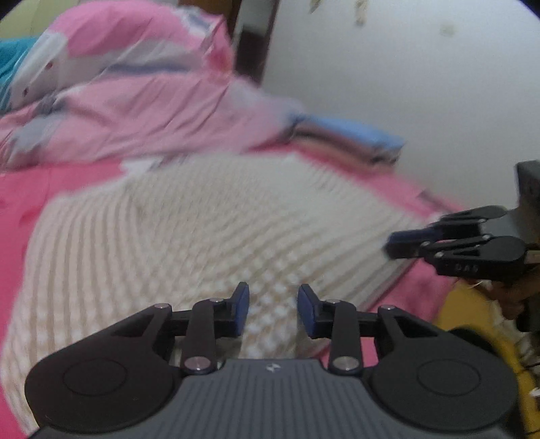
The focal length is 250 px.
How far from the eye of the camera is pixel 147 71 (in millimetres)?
523

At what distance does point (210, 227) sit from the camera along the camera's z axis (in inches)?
8.49

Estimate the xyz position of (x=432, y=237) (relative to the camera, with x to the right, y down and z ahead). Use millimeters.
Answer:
(153, 6, 205)

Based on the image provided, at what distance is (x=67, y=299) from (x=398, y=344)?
183 mm

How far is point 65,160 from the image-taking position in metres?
0.37

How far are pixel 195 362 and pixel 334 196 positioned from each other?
12.28 inches

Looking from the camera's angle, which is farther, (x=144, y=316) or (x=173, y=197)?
(x=173, y=197)

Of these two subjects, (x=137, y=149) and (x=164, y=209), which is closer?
(x=164, y=209)

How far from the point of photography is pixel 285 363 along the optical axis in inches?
2.45

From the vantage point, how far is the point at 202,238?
205 mm

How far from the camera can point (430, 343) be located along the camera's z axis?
0.203 feet

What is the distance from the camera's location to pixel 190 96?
0.54 meters

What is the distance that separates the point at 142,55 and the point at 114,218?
0.58m

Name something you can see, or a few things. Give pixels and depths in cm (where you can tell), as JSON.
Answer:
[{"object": "pink bed", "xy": [24, 196]}, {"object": "cream knit sweater", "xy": [189, 243], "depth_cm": 19.9}]

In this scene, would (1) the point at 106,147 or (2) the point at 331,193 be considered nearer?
(2) the point at 331,193

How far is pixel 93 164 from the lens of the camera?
401 millimetres

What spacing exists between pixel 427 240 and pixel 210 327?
21.0 cm

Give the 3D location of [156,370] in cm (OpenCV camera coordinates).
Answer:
(-3.0, 3.6, 5.4)
